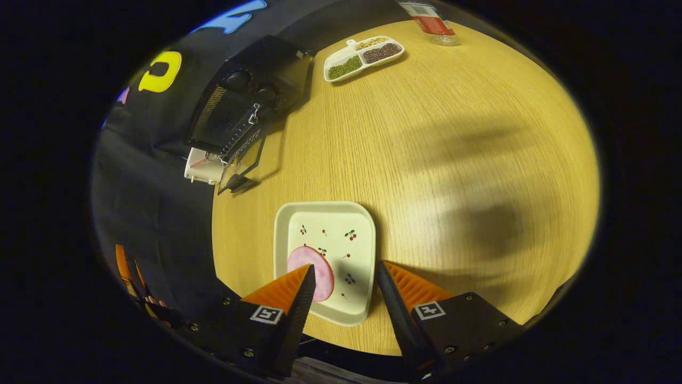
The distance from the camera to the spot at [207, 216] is 95.1 cm.
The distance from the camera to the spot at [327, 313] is 14.3 cm.
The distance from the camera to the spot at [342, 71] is 21.1 cm.
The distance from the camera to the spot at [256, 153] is 23.5 cm.
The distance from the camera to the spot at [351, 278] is 14.7 cm.
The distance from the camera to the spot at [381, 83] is 17.5 cm.
